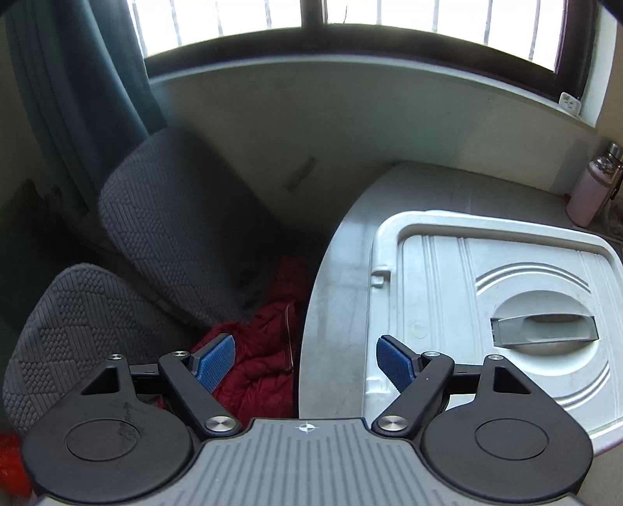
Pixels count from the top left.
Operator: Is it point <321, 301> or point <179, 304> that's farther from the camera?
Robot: point <179, 304>
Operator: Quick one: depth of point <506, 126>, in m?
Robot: 0.496 meters
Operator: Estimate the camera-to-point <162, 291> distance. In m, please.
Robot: 0.545 meters
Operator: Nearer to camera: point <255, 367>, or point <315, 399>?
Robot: point <315, 399>
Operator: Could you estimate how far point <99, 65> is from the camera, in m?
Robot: 0.395 meters
